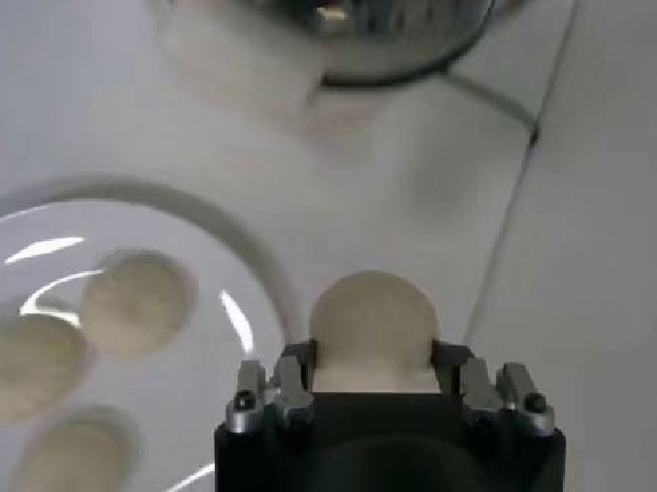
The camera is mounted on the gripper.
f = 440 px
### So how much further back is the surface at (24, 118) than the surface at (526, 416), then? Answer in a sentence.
The distance from the camera to the surface at (24, 118) exceeds that to the surface at (526, 416) by 0.274 meters.

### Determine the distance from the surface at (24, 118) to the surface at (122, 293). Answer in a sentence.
Going straight from the surface at (24, 118) to the surface at (122, 293) covers 0.183 meters.

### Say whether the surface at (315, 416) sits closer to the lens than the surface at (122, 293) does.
yes

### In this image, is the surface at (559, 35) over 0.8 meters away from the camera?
no

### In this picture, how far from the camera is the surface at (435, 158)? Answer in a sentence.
The depth of the surface at (435, 158) is 0.536 meters.

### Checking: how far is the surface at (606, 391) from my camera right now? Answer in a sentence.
From where the picture was taken, the surface at (606, 391) is about 0.544 meters away.

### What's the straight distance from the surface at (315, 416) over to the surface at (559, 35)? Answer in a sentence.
The vector from the surface at (315, 416) to the surface at (559, 35) has a length of 0.648 meters.

